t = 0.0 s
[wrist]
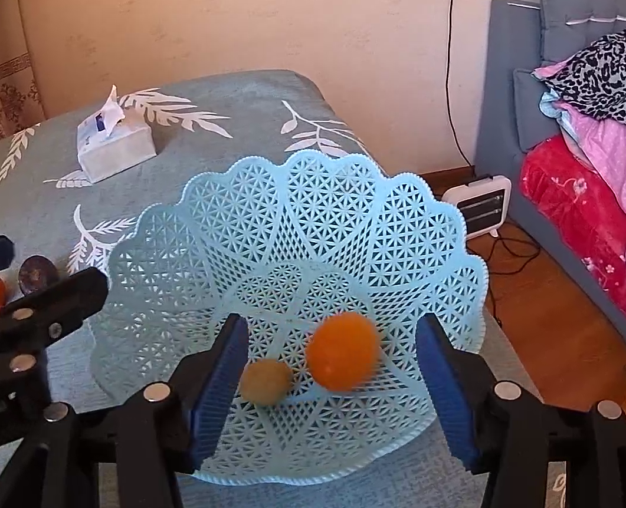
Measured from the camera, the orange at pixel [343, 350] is 16.8 cm away.
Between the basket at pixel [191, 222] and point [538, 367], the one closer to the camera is the basket at pixel [191, 222].
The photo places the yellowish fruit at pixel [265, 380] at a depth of 17.2 cm.
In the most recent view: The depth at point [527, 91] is 107.1 cm.
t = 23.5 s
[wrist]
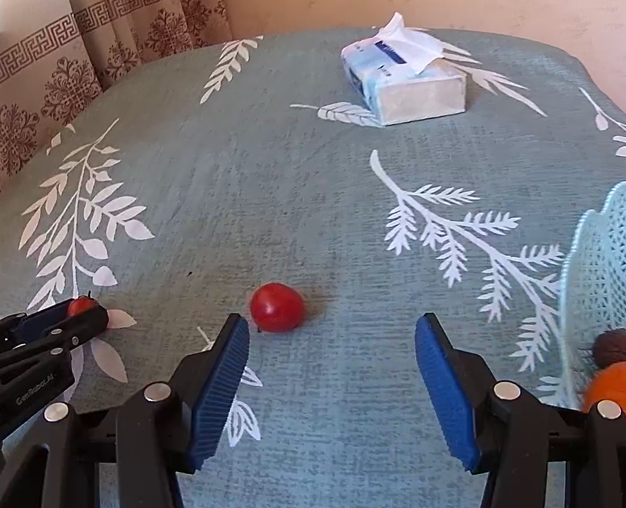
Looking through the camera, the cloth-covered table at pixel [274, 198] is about 27.6 cm away.
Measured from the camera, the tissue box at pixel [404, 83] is 28.8 cm away.
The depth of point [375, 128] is 31.3 cm.
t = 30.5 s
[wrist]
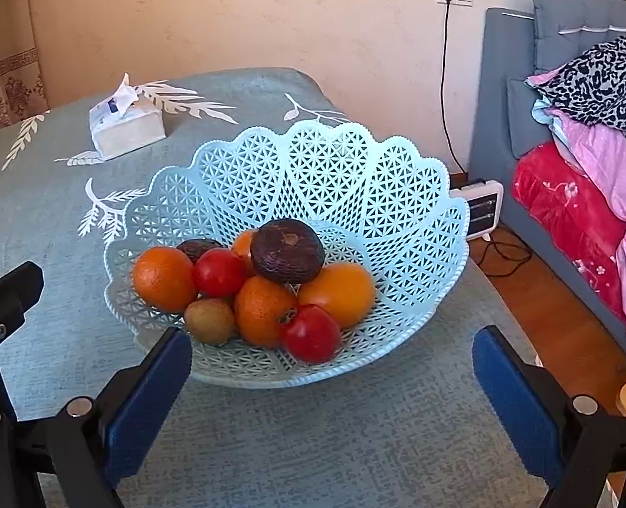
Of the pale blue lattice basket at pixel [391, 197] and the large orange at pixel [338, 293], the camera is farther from the pale blue lattice basket.
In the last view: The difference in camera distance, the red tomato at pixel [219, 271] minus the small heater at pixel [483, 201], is -106.4 cm.
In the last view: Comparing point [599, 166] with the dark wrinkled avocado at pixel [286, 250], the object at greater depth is point [599, 166].
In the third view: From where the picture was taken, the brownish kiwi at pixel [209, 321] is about 18.0 cm away.
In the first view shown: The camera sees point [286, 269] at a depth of 25.1 cm.
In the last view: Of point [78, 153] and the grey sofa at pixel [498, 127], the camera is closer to point [78, 153].
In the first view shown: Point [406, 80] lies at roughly 122.2 cm from the camera.
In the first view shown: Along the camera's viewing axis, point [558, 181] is 102.6 cm out.
